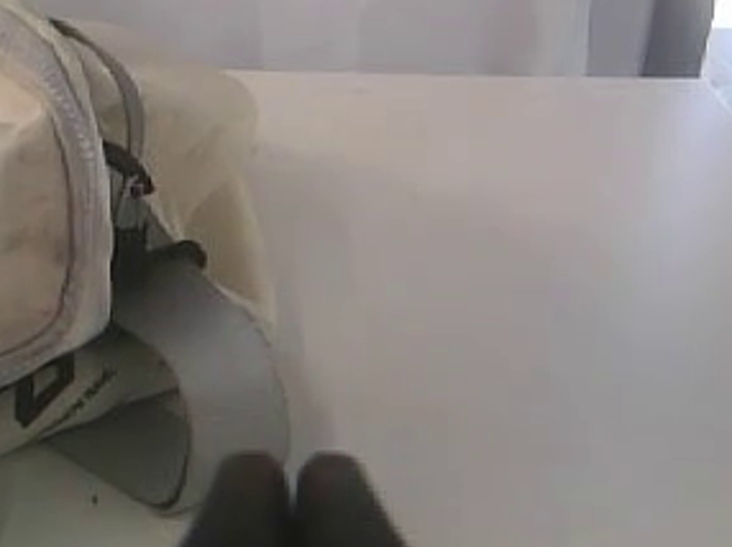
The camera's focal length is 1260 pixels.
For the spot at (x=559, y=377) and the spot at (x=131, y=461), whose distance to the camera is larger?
The spot at (x=559, y=377).
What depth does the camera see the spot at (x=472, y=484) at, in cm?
42.7 cm.
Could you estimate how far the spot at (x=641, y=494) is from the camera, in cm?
43.1 cm.
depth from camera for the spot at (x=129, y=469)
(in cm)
40.7 cm.
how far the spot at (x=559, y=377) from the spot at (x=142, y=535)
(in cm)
18.0 cm.
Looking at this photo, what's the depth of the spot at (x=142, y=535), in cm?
38.8 cm.
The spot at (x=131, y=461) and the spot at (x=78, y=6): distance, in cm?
38.0 cm.
